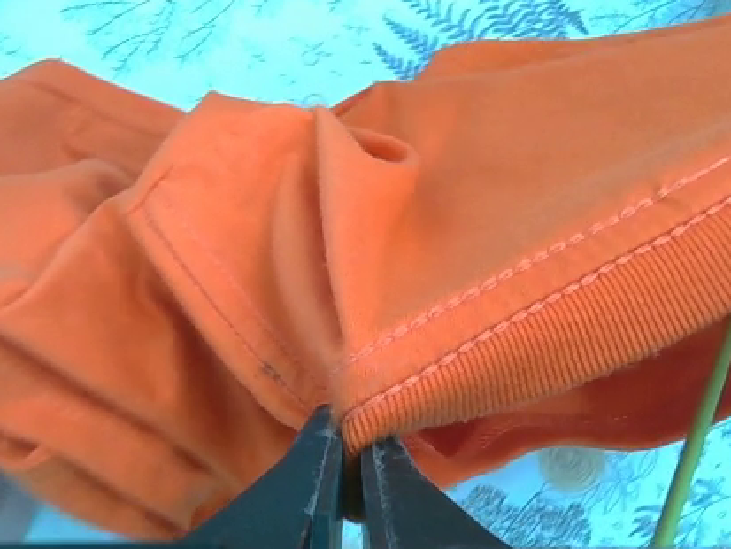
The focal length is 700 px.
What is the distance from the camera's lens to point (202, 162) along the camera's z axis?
180mm

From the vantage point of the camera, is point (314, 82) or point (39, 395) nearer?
point (39, 395)

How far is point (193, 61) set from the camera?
0.340 m

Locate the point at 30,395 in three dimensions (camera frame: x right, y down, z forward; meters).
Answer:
(-0.090, 0.032, 0.182)

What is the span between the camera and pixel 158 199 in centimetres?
16.8

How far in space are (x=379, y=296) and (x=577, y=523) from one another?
10.48 inches

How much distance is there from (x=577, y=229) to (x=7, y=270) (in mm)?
158

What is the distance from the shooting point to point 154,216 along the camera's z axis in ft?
0.543

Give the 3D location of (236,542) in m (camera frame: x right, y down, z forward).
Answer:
(-0.015, 0.030, 0.075)

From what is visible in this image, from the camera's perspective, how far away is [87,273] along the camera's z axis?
194 millimetres

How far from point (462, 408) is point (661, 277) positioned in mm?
41

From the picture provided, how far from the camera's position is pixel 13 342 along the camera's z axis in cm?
17.7

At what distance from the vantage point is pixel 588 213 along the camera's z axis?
0.125 meters

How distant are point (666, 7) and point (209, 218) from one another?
38.4 centimetres

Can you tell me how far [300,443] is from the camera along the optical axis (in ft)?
0.384

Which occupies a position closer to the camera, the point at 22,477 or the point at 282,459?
the point at 282,459

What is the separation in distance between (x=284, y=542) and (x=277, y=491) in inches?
0.74

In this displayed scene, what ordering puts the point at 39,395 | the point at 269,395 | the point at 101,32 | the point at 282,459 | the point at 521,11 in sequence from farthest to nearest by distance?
1. the point at 521,11
2. the point at 101,32
3. the point at 39,395
4. the point at 269,395
5. the point at 282,459

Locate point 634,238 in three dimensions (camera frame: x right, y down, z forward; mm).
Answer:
(46, -6, 120)

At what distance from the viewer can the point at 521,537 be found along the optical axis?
13.38 inches

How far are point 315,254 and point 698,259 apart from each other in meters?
0.081

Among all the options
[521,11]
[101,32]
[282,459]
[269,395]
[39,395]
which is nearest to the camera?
[282,459]

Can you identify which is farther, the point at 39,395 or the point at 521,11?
the point at 521,11
